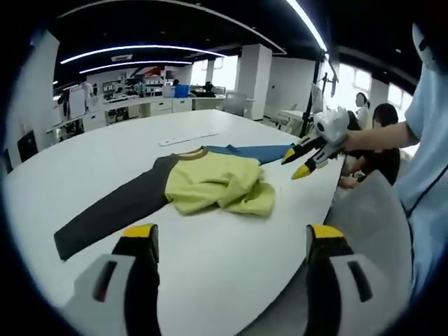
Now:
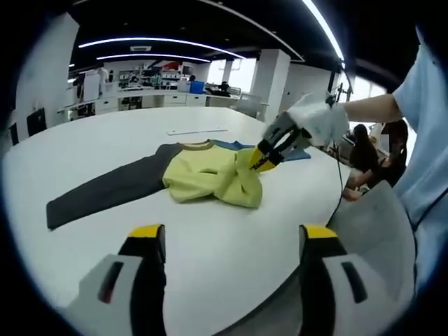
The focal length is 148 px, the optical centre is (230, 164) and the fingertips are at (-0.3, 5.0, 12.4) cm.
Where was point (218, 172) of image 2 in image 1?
[218, 180]
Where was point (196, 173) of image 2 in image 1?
[197, 184]
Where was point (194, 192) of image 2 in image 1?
[198, 204]
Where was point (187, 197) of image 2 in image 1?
[192, 209]
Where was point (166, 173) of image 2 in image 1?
[168, 188]
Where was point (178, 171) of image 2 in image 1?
[179, 183]
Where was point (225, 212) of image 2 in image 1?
[230, 221]
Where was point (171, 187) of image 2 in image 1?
[175, 201]
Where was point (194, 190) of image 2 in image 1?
[197, 201]
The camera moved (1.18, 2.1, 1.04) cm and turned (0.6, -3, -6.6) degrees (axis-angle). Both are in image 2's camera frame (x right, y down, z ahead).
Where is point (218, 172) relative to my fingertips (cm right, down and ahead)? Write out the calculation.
Same point in image 1: (218, 180)
Lens distortion: small
Without the rotation = (218, 180) rotated by (-0.6, 3, 6.6) degrees = (224, 180)
Shift in y = 180 - 172 = 8 px, too small to triangulate
Depth by eye: about 31.9 cm
Right of the camera = (x - centre x) * depth / focal length = (218 - 230) * 31.9 / 148 = -2.6 cm
Down from the camera = (y - centre y) * depth / focal length = (172 - 164) * 31.9 / 148 = 1.7 cm
Offset = (right, down, depth) - fingertips = (-2.6, 1.7, 31.9) - (-0.3, 5.0, 12.4) = (-2.3, -3.3, 19.5) cm
Between the fingers? no
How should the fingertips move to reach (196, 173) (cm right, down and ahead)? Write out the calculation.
Same point in image 1: (197, 184)
Lens distortion: small
Without the rotation = (197, 184) rotated by (-0.6, 3, 6.6) degrees = (203, 182)
Shift in y = 182 - 173 = 9 px, too small to triangulate
Depth by eye: about 31.7 cm
Right of the camera: about -7.5 cm
Down from the camera: about 2.1 cm
Offset = (right, down, depth) - fingertips = (-7.5, 2.1, 31.7) - (-0.3, 5.0, 12.4) = (-7.2, -2.9, 19.3) cm
Between the fingers? no
